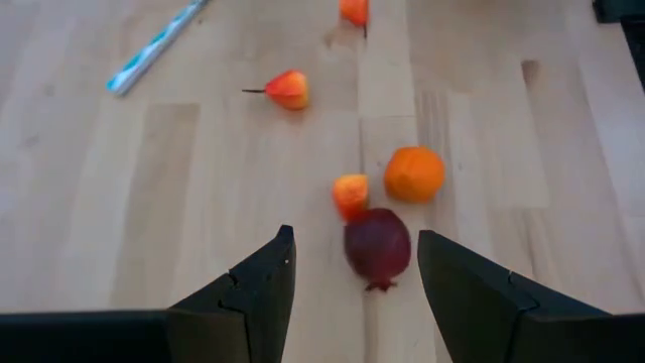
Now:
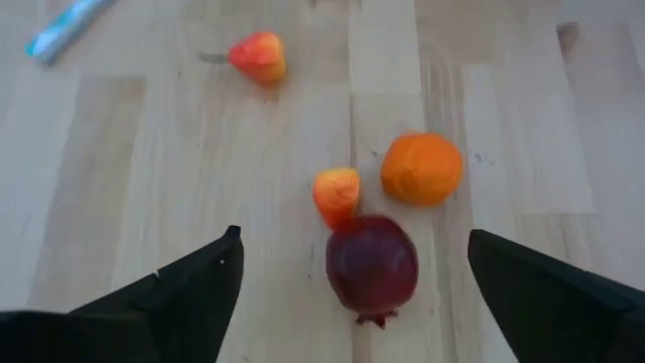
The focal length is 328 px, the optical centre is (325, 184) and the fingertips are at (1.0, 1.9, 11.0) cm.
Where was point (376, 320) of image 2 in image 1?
[381, 288]
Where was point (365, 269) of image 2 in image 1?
[371, 250]
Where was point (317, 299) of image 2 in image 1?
[335, 274]
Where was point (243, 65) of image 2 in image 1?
[276, 96]
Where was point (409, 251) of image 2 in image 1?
[405, 236]
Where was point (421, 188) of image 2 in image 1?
[414, 189]
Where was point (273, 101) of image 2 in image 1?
[299, 124]
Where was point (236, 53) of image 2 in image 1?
[271, 88]
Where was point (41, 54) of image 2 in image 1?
[119, 89]
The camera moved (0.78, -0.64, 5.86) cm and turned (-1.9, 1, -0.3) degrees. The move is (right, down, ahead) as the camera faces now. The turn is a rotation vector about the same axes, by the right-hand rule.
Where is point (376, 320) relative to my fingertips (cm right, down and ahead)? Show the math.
Match in image 1: (381, 288)
Lens distortion: small
Without the rotation = (381, 288) rotated by (1.9, -1, 0.3) degrees = (374, 276)
Disparity in y = 276 - 320 = -44 px
Pixels from centre = 276 - 184 = 92 px
Depth = (focal length · move down - pixels from centre · move ahead) / disparity = (328 · (-0.64) - 92 · 5.86) / (-44) = (-209.92 - 539.12) / (-44) = -749.04 / (-44) = 17.0 cm
Right of the camera = (x - centre x) · depth / focal length = (376 - 325) · 17.0 / 328 = 2.6 cm
Down from the camera = (y - centre y) · depth / focal length = (320 - 184) · 17.0 / 328 = 7.0 cm
From the fingertips = (right, down, depth) - fingertips = (2.6, 7.0, 17.0) - (1.0, 1.9, 11.0) = (1.6, 5.1, 6.0) cm
Between the fingers? no
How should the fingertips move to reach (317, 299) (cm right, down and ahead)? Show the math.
Match in image 1: (335, 274)
Lens distortion: small
Without the rotation = (335, 274) rotated by (1.9, -1, 0.3) degrees = (329, 262)
Disparity in y = 262 - 299 = -37 px
Pixels from centre = 262 - 184 = 78 px
Depth = (focal length · move down - pixels from centre · move ahead) / disparity = (328 · (-0.64) - 78 · 5.86) / (-37) = (-209.92 - 457.08) / (-37) = -667 / (-37) = 18.0 cm
Right of the camera = (x - centre x) · depth / focal length = (317 - 325) · 18.0 / 328 = -0.4 cm
Down from the camera = (y - centre y) · depth / focal length = (299 - 184) · 18.0 / 328 = 6.3 cm
From the fingertips = (right, down, depth) - fingertips = (-0.4, 6.3, 18.0) - (1.0, 1.9, 11.0) = (-1.4, 4.4, 7.0) cm
Between the fingers? no
